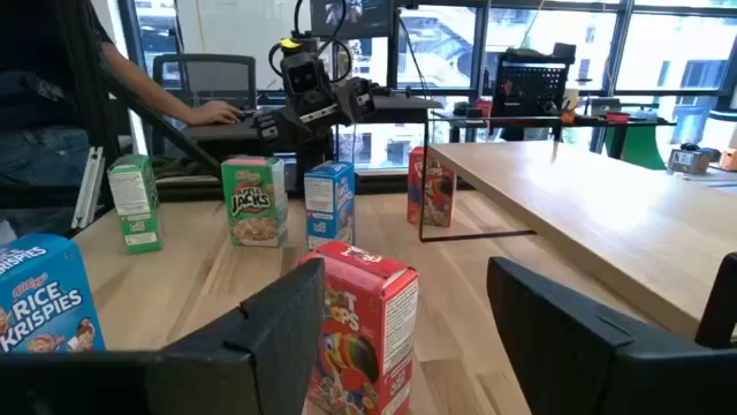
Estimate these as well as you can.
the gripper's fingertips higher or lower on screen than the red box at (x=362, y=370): higher
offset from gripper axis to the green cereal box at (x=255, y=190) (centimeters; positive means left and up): [17.8, -10.2]
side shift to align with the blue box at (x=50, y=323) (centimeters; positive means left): 23.9
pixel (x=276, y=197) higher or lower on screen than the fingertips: higher
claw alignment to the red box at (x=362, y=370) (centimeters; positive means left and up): [2.0, -13.0]
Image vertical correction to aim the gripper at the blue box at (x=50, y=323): down
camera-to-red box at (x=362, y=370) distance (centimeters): 24.5
